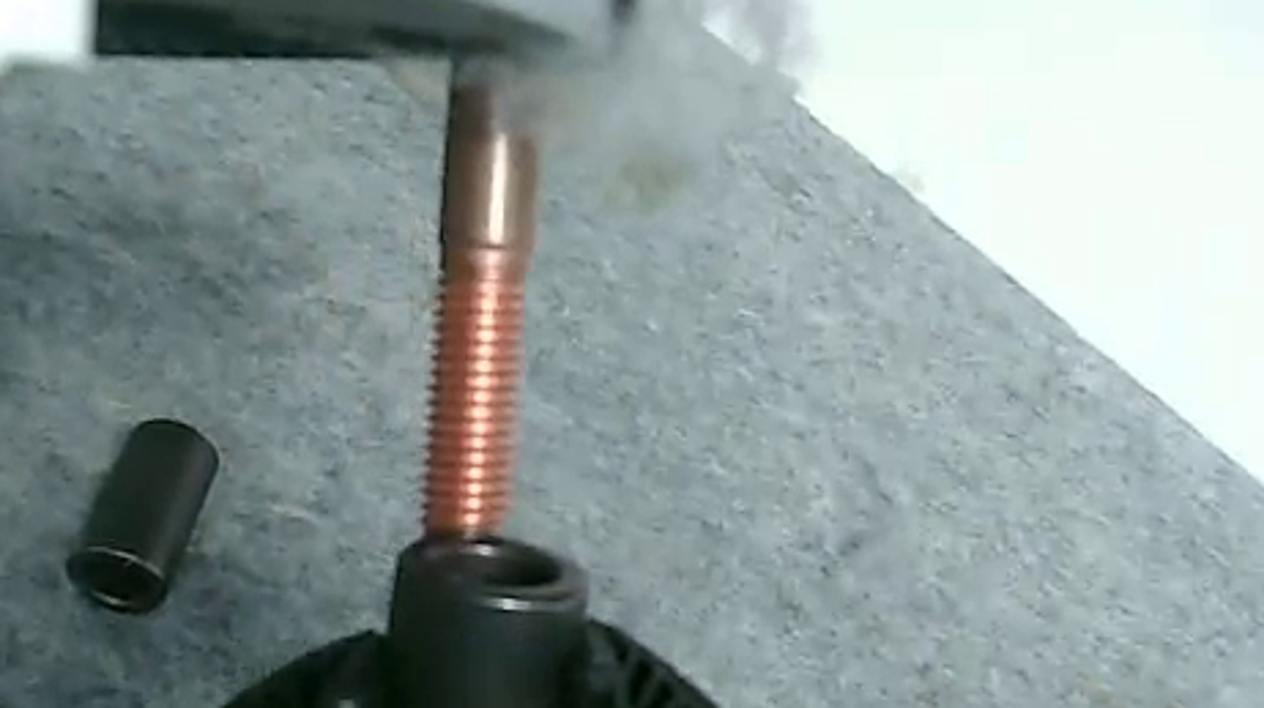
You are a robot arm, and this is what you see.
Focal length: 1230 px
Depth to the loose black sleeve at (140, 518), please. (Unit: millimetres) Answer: Its depth is about 213 millimetres.
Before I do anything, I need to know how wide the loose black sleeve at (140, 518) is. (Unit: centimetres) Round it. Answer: That'd be about 2 centimetres.
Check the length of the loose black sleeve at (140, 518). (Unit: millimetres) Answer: It's 37 millimetres long.
